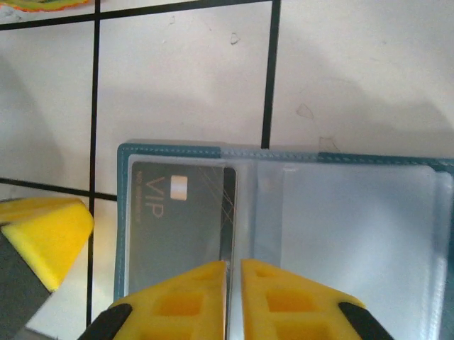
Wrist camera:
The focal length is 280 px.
1. As pictured, are the gripper fingers to the left or the right of the card holder @ (360,223)?
left
2. Left or right: which way does the dark VIP card travel to reach the card holder @ (360,223) in this shot?
right
